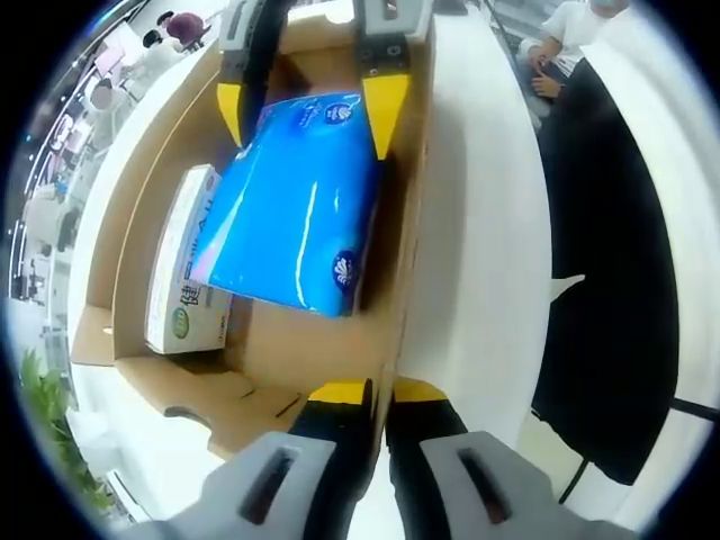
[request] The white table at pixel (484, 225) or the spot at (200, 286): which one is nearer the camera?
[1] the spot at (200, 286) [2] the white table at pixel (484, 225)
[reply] [1]
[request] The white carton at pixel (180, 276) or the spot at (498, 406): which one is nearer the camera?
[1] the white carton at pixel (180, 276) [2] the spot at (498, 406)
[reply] [1]
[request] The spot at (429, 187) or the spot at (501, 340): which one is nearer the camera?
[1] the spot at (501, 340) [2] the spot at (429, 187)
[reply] [1]
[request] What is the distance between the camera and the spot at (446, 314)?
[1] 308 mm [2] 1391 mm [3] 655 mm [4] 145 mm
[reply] [4]
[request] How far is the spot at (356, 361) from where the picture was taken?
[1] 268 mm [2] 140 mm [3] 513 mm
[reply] [2]
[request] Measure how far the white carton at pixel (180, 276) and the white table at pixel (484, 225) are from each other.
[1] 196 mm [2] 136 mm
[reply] [1]
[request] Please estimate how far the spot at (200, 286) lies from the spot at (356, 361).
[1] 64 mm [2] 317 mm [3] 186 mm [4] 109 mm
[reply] [4]
